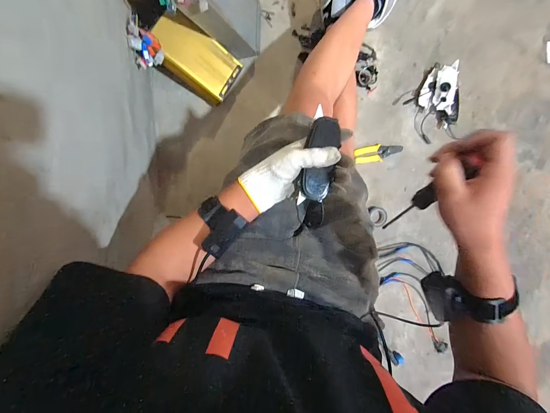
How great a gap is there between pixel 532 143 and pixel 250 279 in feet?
3.650

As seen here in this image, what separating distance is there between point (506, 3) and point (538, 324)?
3.722ft

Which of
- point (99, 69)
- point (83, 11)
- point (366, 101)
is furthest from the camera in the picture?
point (366, 101)

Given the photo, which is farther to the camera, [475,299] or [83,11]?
[83,11]

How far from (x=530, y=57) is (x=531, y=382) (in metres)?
1.041

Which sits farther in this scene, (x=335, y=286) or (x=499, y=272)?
(x=335, y=286)

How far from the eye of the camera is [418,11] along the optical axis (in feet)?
2.714

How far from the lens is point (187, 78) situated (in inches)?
27.04

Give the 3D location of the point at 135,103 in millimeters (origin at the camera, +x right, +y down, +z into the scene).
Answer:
(-308, -227, 601)

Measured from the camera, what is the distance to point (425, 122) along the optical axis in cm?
85.7

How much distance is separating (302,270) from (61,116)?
387mm

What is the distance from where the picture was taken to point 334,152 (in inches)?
15.40

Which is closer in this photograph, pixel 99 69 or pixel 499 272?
pixel 499 272

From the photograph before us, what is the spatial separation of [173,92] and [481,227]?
29.70 inches

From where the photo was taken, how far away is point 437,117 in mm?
849

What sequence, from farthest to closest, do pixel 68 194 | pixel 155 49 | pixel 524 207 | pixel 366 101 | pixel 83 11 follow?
1. pixel 524 207
2. pixel 366 101
3. pixel 155 49
4. pixel 83 11
5. pixel 68 194

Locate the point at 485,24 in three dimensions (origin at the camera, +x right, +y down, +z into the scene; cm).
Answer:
(67.2, -58.0, 87.2)

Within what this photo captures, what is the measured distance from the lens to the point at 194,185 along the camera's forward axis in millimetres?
754

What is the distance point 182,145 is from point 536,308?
137.6 cm

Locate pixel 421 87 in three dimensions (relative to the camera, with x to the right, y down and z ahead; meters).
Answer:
(0.452, -0.368, 0.842)

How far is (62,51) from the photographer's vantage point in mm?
352

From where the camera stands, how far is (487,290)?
0.325 metres

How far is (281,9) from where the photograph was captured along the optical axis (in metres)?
0.776
